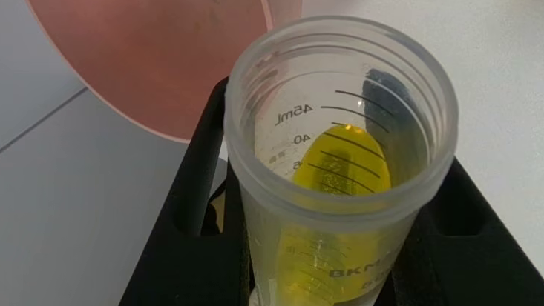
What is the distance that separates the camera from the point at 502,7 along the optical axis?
0.662ft

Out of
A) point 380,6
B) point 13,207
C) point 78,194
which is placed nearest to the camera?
point 380,6

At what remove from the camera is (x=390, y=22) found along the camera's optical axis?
0.770ft

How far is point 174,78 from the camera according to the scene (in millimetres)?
264

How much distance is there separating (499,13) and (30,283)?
46.5 centimetres

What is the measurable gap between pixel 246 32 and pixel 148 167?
368mm

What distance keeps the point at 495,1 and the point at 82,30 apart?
20.8 centimetres

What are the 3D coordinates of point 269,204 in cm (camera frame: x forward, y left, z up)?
(7.7, 0.0, -0.8)

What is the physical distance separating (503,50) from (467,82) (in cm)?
2.5

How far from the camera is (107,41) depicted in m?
0.262

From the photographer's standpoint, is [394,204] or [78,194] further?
[78,194]

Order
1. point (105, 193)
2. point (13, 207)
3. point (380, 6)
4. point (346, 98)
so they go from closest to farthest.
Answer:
point (346, 98), point (380, 6), point (13, 207), point (105, 193)

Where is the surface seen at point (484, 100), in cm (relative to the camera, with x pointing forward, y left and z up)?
(23.6, -10.5, 2.6)

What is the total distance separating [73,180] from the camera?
1.522 feet

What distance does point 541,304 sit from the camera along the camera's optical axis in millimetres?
69

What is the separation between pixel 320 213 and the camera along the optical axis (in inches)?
2.87

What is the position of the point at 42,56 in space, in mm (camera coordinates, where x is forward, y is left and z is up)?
(355, 173, 73)

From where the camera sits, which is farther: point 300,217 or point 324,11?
point 324,11

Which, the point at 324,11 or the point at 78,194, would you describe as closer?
the point at 324,11

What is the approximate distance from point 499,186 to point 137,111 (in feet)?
0.661

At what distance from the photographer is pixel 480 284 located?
2.82 inches

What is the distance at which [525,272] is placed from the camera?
7.3 centimetres

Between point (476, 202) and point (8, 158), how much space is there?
1.228 ft
